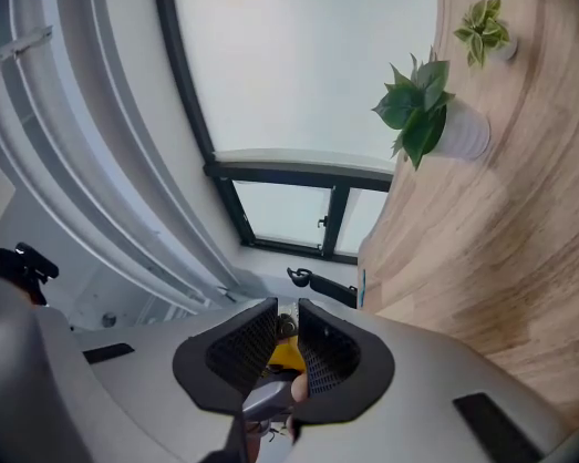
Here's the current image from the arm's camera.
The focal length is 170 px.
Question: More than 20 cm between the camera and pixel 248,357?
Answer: No.

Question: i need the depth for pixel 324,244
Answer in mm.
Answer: 1426 mm.

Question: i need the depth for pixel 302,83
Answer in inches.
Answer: 23.0 in.

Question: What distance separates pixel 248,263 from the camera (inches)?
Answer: 63.0 in.

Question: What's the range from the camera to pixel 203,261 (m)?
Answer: 1.482 m.

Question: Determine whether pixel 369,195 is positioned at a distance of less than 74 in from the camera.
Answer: Yes.

